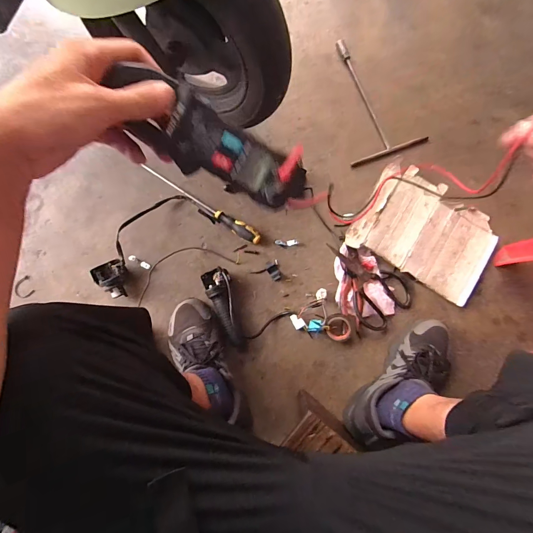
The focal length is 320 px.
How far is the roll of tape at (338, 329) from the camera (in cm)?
68.5
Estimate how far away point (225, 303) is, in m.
0.66
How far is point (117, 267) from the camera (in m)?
0.68
